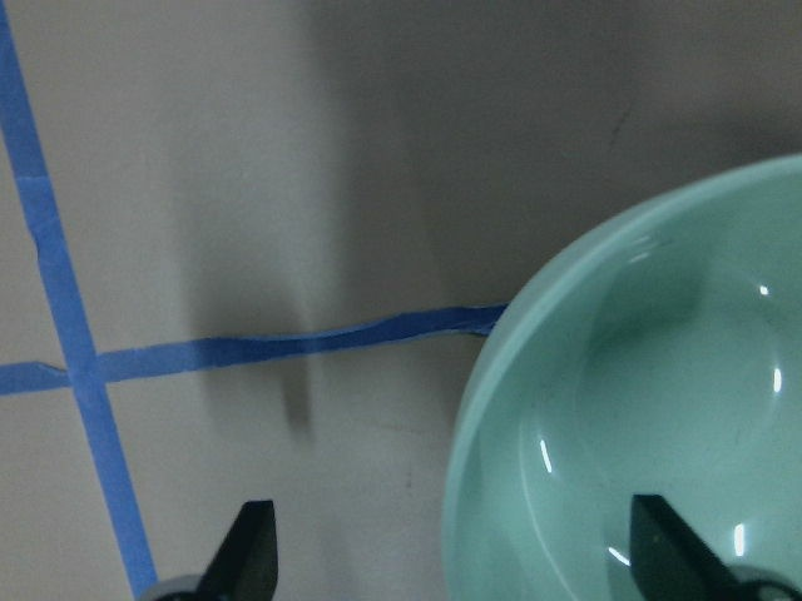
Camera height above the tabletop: 7 inches
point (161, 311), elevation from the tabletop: 0 inches
